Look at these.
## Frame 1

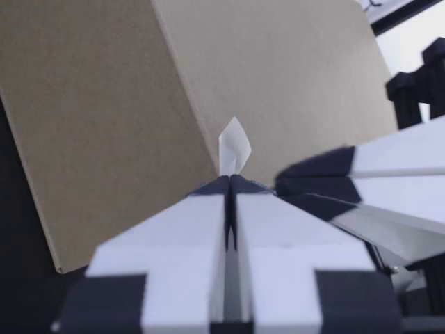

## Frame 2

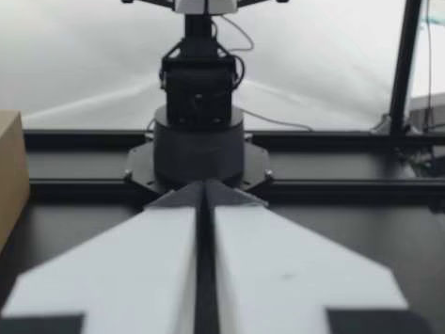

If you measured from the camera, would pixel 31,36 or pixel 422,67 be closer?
pixel 31,36
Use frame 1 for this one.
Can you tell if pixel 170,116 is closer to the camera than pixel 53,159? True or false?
true
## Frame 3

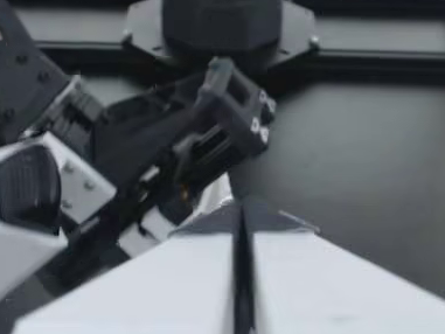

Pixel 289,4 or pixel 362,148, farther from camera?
pixel 289,4
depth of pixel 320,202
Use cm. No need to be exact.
58 centimetres
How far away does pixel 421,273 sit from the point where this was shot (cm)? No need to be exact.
51 centimetres
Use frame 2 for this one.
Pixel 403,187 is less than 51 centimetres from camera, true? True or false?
false
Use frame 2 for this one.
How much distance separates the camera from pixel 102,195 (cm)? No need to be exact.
80 centimetres
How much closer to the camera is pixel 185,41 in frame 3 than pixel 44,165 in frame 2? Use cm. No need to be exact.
13 centimetres
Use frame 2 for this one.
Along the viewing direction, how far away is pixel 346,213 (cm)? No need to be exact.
76 centimetres
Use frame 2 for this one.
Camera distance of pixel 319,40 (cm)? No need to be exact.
97 centimetres
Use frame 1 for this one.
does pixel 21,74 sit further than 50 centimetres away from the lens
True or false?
false
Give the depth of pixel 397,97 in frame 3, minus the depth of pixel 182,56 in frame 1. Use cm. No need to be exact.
53 centimetres
